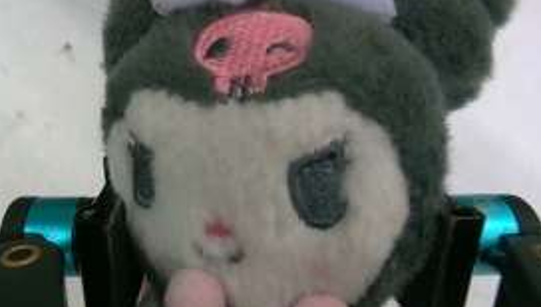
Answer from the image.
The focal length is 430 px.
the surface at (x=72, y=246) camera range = 6.9 cm.
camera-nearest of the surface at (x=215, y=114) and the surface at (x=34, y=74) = The surface at (x=215, y=114).
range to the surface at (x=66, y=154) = 22.9 cm.
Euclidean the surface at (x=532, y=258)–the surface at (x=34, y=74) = 26.2 cm.
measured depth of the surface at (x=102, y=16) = 25.8 cm.
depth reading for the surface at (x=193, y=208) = 5.2 cm.
